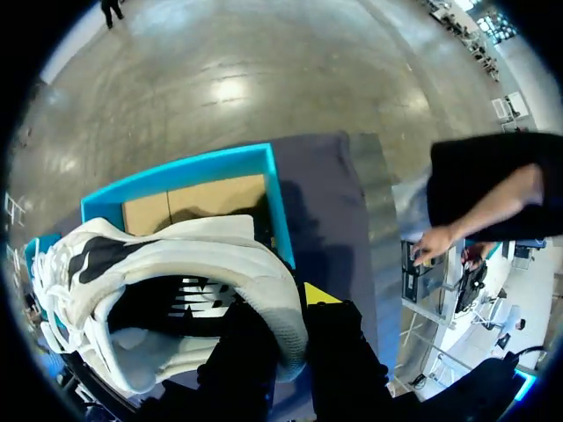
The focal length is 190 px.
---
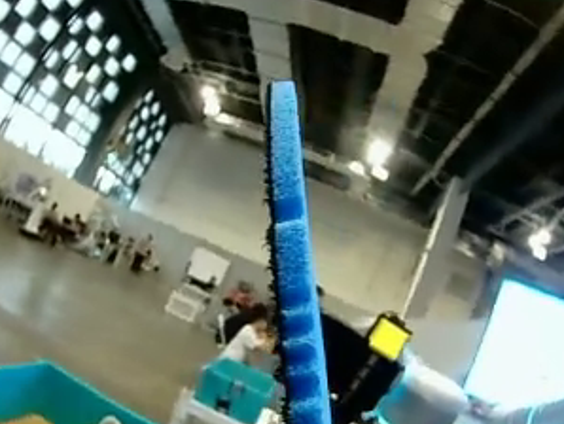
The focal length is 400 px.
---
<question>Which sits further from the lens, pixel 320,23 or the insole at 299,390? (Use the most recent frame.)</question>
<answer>My answer is pixel 320,23.</answer>
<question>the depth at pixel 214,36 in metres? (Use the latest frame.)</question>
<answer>Around 7.559 meters.</answer>
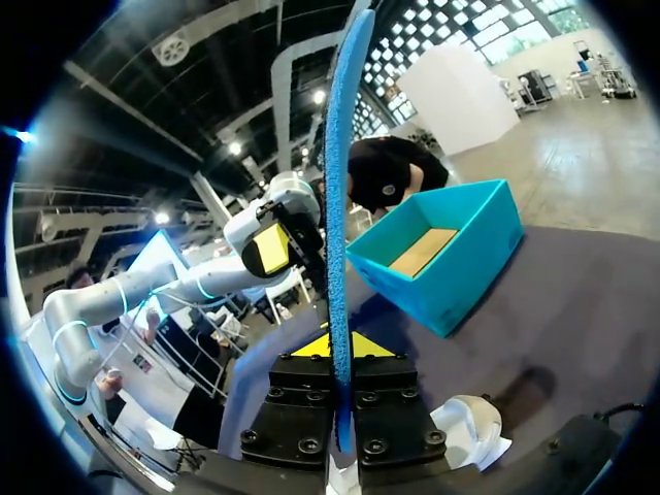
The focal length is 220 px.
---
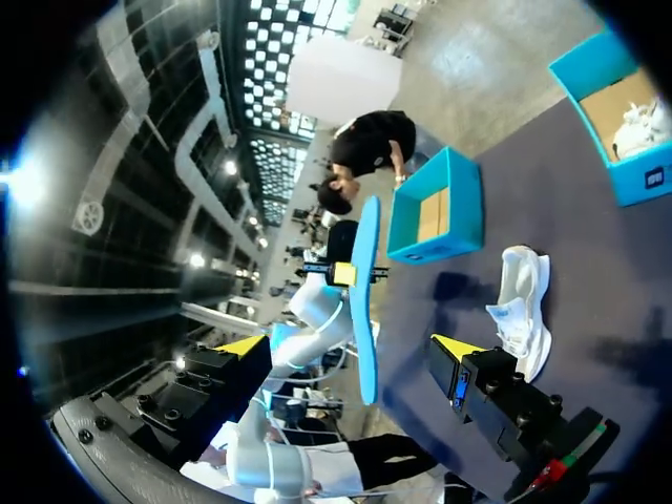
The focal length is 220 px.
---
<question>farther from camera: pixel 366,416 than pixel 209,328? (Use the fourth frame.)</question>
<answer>no</answer>
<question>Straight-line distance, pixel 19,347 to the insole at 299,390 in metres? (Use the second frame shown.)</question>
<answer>I get 3.607 meters.</answer>
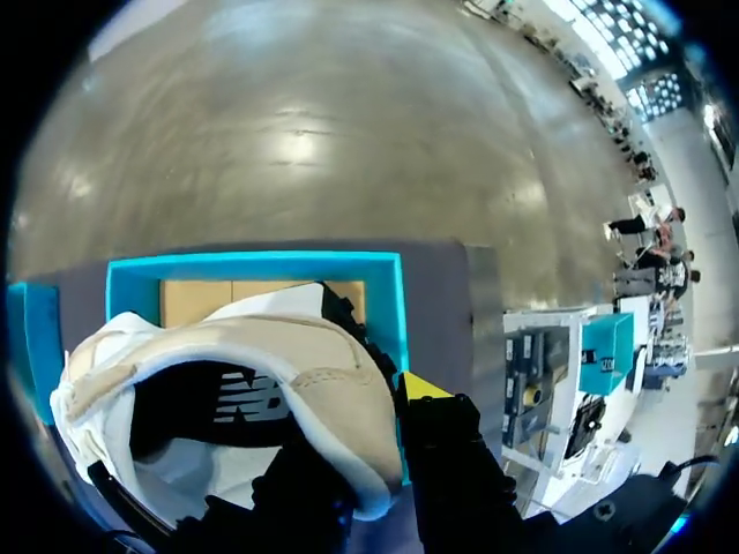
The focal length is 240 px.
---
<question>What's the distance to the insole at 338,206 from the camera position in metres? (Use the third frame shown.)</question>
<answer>The camera is 0.074 meters from the insole at 338,206.</answer>
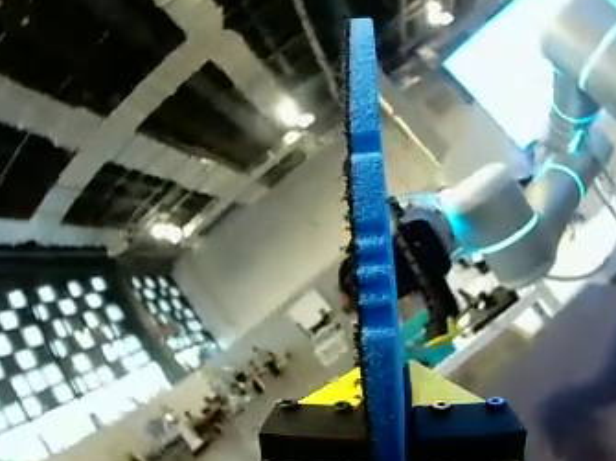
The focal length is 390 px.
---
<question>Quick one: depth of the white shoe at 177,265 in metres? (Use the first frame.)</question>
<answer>Depth: 0.066 meters.</answer>
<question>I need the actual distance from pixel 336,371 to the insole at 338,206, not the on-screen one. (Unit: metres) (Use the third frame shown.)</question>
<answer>roughly 0.064 meters</answer>
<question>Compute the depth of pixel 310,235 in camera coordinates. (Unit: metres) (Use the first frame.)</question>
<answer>Maybe 0.386 meters.</answer>
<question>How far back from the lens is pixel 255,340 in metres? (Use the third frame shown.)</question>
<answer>Somewhere near 3.176 meters.</answer>
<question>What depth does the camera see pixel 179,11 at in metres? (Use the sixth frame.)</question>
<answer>I'd say 4.610 meters.</answer>
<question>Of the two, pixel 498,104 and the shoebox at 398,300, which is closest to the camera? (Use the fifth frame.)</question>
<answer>Pretty sure it's the shoebox at 398,300.</answer>
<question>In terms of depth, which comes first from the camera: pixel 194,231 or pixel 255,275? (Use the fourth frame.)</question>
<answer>Pixel 194,231 is closer to the camera.</answer>
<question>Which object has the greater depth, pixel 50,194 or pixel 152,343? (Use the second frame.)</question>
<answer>Probably pixel 50,194.</answer>
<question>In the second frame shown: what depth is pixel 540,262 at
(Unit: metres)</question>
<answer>Maybe 7.360 meters.</answer>
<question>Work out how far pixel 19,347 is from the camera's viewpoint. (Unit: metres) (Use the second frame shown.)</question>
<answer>Somewhere near 2.710 meters.</answer>
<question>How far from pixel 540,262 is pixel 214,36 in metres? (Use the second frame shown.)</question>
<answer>The distance is about 8.314 meters.</answer>
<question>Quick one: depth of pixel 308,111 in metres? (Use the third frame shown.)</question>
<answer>I'd say 6.310 meters.</answer>
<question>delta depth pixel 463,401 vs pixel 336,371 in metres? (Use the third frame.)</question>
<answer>Looks like 0.048 meters.</answer>
